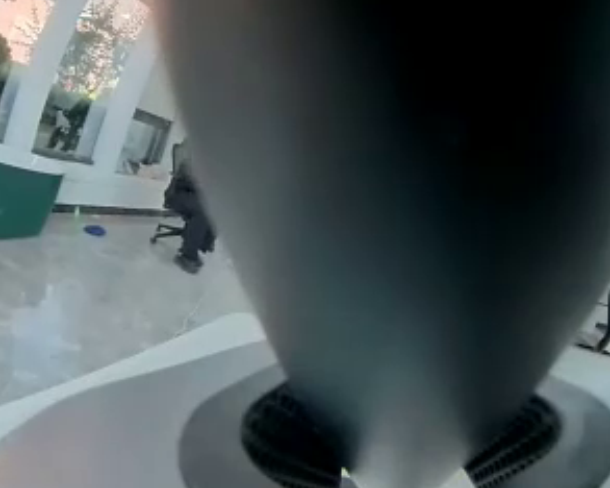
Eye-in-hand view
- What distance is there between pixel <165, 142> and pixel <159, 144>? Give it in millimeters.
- 90mm.
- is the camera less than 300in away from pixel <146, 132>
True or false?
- True.
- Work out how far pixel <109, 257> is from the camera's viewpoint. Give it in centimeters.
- 256.2cm.
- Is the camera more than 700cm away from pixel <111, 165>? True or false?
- False.
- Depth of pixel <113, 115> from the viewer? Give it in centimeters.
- 300.6cm.
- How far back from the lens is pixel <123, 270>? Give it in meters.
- 2.473m.
